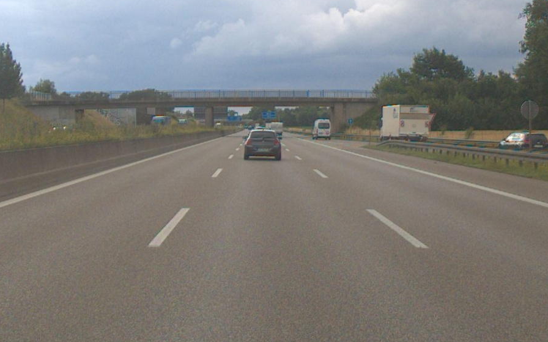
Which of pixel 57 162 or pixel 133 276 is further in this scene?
pixel 57 162

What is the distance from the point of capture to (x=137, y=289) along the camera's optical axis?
9577 mm

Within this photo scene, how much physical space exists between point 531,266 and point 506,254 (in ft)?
3.52

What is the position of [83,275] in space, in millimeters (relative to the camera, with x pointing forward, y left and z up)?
(10415, 1994, -1035)

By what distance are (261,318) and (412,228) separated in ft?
25.3

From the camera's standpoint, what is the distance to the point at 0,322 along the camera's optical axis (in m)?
7.86

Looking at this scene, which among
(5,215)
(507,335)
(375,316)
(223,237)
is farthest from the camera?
(5,215)

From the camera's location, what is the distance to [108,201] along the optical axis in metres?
20.9

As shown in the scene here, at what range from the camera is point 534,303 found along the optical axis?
8.90 meters

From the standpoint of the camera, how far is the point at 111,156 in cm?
3844

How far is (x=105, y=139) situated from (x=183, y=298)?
97.2 ft

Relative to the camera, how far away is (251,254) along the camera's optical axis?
12.2 meters

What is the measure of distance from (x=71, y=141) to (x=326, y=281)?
22.9 metres

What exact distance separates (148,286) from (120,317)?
1.59 m

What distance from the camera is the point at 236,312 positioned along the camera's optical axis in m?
8.28

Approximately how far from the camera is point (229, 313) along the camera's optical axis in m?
8.23

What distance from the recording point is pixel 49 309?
8547mm

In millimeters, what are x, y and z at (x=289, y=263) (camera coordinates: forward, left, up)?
(11335, -176, -1004)

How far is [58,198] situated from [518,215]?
9.90m

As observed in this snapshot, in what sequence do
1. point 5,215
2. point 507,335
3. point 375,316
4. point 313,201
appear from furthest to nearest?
point 313,201, point 5,215, point 375,316, point 507,335

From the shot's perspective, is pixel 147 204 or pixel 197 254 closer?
pixel 197 254

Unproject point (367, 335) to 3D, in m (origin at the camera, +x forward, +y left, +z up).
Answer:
(7.41, -0.70, -1.17)

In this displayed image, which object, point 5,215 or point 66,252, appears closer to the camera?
point 66,252
